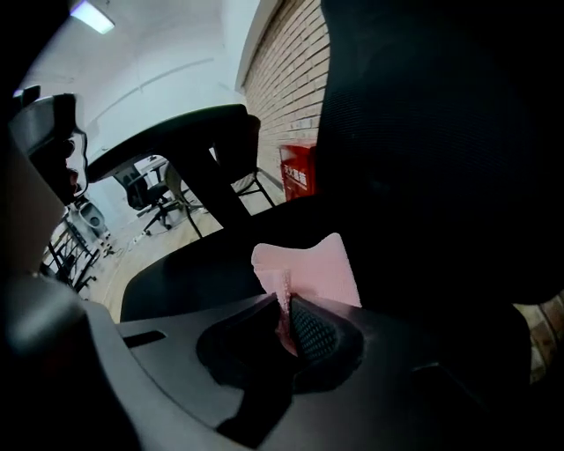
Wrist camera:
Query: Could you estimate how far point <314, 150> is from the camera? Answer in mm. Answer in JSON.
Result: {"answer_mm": 380}
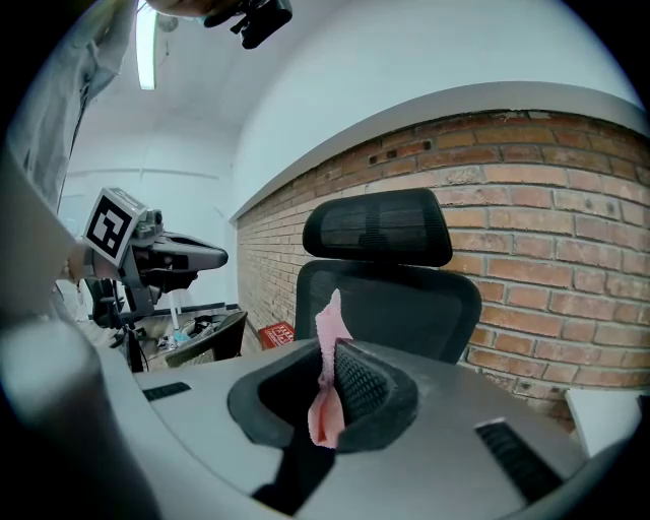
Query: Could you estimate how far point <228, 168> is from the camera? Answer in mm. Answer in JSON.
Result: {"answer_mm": 2076}
